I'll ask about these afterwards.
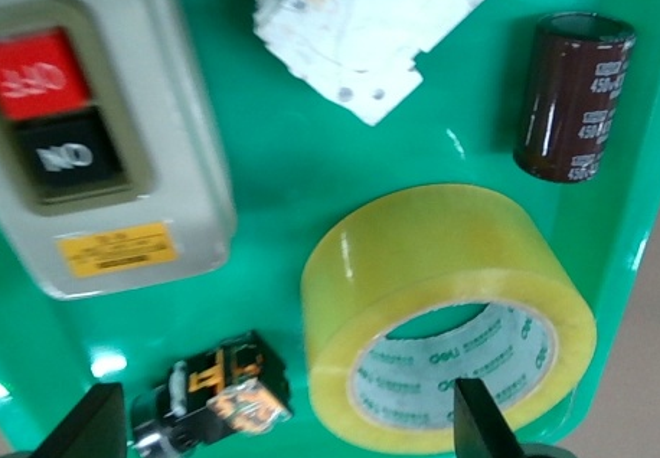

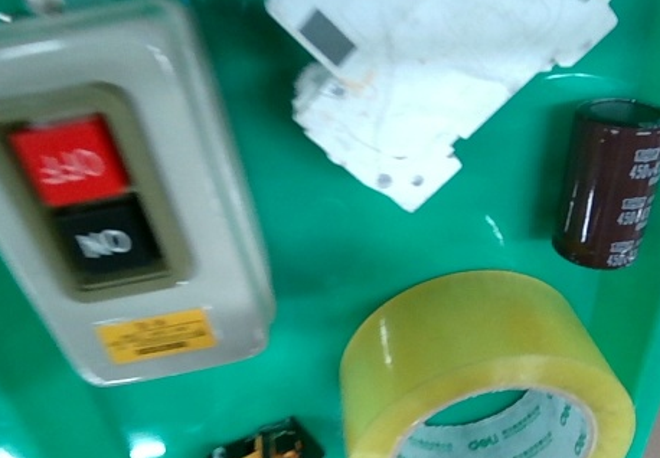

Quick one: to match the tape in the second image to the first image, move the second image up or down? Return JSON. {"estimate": "up"}
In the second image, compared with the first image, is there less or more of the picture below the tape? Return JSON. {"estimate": "less"}
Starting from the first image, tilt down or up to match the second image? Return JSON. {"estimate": "up"}
